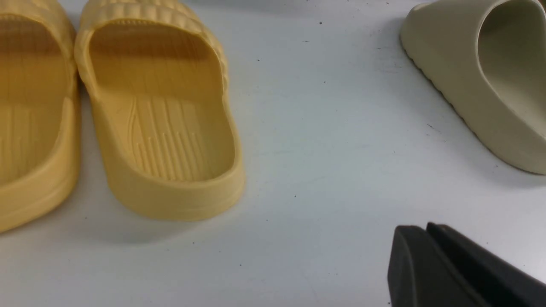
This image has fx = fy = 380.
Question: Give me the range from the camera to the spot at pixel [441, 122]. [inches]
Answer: 12.9 inches

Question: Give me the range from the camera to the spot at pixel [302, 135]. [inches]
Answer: 11.4 inches

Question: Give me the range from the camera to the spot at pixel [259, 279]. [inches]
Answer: 8.2 inches

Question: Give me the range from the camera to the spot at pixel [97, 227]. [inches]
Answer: 8.4 inches

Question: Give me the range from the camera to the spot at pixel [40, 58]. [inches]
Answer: 10.2 inches

